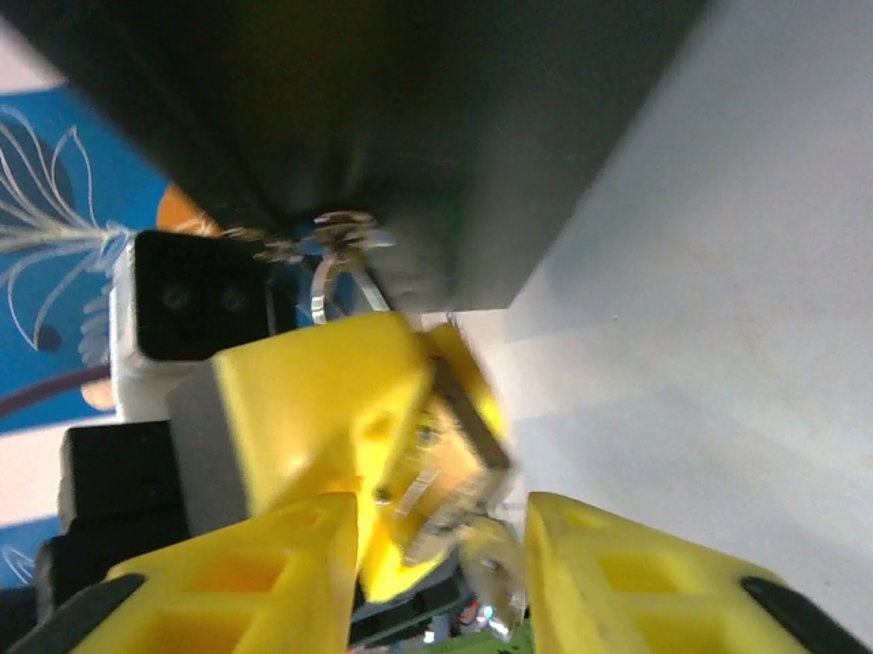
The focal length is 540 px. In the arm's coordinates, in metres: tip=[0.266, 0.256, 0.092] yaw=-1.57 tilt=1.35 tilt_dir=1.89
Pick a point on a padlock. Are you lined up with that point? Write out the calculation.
Padlock: at (439, 457)
Going straight down, the gripper lands at: (441, 518)
Offset right in the image ≈ -0.006 m
Offset up in the image ≈ 0.010 m
Image right, in the arm's axes = (cos(yaw), sin(yaw)) = (cos(-1.57), sin(-1.57)) = (0.001, -1.000)
Image up, in the arm's axes = (-sin(yaw), cos(yaw)) = (1.000, 0.001)
Move = offset right × image right + offset up × image up = -0.006 × (0.001, -1.000) + 0.010 × (1.000, 0.001) = (0.010, 0.006) m
Target = tip + move = (0.266, 0.256) + (0.010, 0.006) = (0.276, 0.262) m
Distance to move = √(0.010² + 0.006²) = 0.012 m
Lined up (within 0.02 m)? 0.012 < 0.02, so yes
